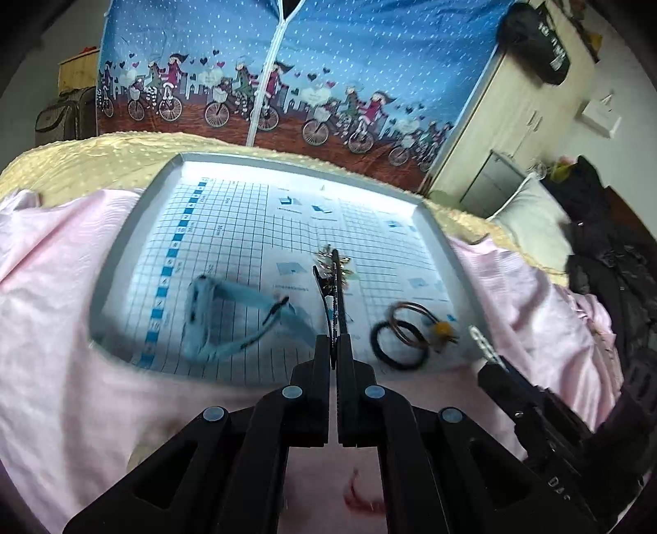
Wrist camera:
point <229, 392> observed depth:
0.147 m
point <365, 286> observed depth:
0.248 m
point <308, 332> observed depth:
0.186 m
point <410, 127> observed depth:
0.811 m
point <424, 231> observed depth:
0.344 m
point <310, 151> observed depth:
0.859 m
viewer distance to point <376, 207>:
0.346 m
